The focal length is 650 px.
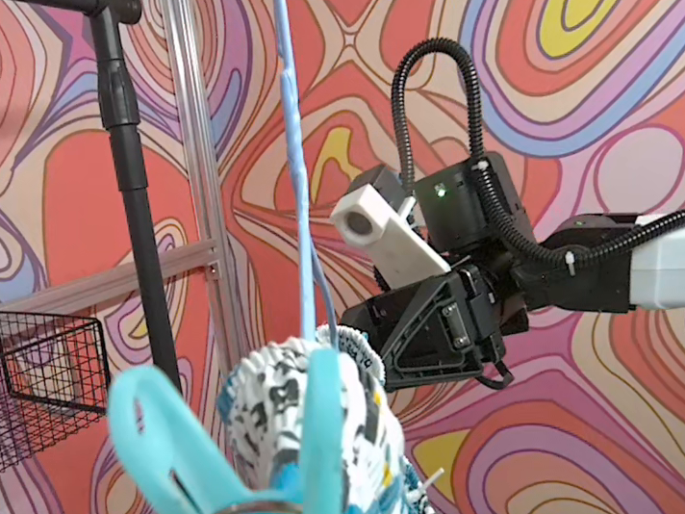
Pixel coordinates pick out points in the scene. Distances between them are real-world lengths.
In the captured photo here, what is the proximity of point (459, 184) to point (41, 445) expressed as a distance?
51.9 cm

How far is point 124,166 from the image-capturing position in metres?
0.542

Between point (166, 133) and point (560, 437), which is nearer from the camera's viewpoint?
point (560, 437)

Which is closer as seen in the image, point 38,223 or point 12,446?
point 12,446

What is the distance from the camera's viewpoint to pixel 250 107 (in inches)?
37.02

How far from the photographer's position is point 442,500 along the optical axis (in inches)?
36.41

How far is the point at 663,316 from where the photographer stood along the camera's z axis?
76.5cm

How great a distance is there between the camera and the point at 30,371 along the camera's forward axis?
2.260 feet

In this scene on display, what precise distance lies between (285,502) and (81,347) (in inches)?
29.06

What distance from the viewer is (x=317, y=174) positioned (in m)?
0.913

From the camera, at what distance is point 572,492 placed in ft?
2.769

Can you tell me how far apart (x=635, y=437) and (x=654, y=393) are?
5.8cm

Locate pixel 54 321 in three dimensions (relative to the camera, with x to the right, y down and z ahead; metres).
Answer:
(-0.335, 0.071, 0.714)

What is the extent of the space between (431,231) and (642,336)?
0.392 m

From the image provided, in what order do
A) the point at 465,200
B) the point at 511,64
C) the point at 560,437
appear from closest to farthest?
the point at 465,200 → the point at 511,64 → the point at 560,437

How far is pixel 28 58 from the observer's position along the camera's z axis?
740 millimetres

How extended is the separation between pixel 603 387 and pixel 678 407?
3.14 inches

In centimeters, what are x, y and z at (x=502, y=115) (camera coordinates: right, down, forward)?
(18.2, -15.0, 80.1)

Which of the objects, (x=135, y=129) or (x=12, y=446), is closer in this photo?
(x=135, y=129)

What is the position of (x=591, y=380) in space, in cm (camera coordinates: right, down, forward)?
(29.8, 14.5, 81.1)

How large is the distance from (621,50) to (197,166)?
562 mm

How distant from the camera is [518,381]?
0.846 m

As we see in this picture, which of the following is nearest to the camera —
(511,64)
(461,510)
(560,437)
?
(511,64)
